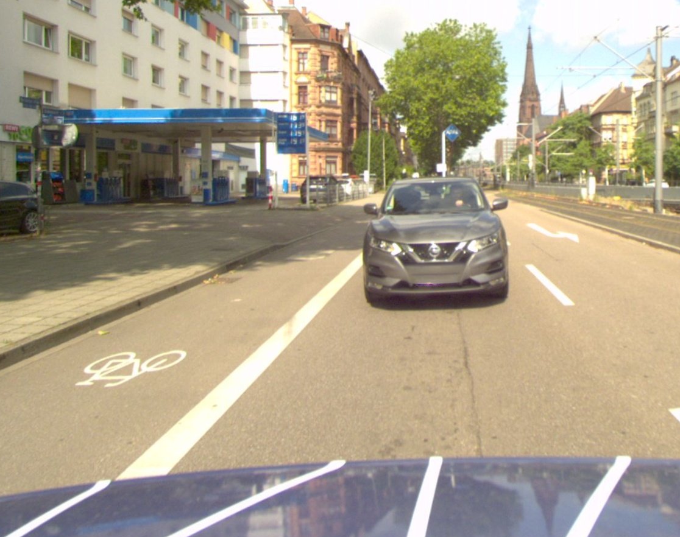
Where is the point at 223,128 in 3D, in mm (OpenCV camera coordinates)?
(-6413, -8053, 32579)

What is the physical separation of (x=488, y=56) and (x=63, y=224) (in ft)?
155

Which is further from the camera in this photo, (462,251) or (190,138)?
(190,138)

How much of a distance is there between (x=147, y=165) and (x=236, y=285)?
32501mm

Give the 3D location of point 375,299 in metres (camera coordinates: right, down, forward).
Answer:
(0.47, 0.35, 6.73)

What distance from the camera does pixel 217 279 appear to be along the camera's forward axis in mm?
10355

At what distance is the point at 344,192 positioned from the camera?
31.8 m

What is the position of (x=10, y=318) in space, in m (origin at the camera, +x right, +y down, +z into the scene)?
(-3.78, 0.52, 7.55)

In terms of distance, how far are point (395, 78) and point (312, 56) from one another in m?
10.2

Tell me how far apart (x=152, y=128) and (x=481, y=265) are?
29441mm

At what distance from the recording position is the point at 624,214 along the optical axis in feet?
67.7

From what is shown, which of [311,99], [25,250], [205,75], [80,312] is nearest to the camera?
[80,312]

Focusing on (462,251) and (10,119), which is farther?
(10,119)

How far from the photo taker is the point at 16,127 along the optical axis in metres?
27.8

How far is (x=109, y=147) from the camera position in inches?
1386

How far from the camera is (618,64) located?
17.3 meters

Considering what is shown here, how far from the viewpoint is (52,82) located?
30.4 meters

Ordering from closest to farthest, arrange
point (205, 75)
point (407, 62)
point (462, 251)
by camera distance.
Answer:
point (462, 251), point (205, 75), point (407, 62)

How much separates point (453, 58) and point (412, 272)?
56.0 meters

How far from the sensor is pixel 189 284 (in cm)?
965

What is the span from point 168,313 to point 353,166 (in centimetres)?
5990

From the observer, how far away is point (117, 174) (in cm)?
3484

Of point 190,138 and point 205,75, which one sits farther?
point 205,75
